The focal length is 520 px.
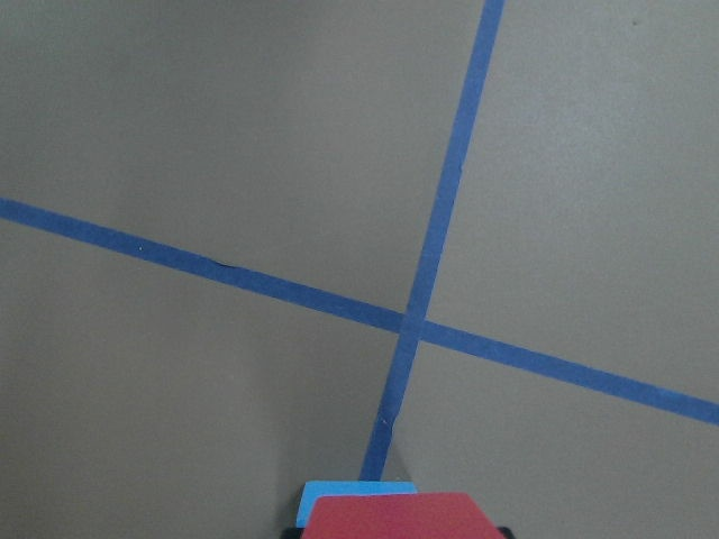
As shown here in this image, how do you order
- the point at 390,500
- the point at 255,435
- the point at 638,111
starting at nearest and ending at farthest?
the point at 390,500
the point at 255,435
the point at 638,111

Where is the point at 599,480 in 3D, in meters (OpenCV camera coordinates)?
(0.112, 0.097, 0.242)

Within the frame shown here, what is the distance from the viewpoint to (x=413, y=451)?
24.3 cm

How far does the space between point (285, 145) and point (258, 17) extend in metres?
0.069

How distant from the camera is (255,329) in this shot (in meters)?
0.248

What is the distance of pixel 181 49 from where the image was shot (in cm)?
26.3

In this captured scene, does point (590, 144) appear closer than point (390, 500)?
No

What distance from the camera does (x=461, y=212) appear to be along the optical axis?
0.839ft

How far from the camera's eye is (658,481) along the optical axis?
9.56 inches

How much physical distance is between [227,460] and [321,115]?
17.2 cm

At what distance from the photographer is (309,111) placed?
0.261 m

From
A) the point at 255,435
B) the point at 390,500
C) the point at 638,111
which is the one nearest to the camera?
the point at 390,500

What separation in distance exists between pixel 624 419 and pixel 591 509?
0.044 metres

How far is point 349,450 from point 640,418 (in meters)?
0.138

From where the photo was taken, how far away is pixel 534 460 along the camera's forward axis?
0.797 feet

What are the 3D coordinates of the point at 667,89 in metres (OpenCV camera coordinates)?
(0.157, -0.093, 0.265)

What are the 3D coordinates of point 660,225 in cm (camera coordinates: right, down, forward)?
(14.8, -2.3, 25.7)

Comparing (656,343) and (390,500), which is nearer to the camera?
(390,500)

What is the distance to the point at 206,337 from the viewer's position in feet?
0.811

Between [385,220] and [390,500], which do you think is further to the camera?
[385,220]

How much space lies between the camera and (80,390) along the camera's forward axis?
244mm

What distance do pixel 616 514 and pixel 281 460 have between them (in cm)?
15.7

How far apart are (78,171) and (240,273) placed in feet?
0.313
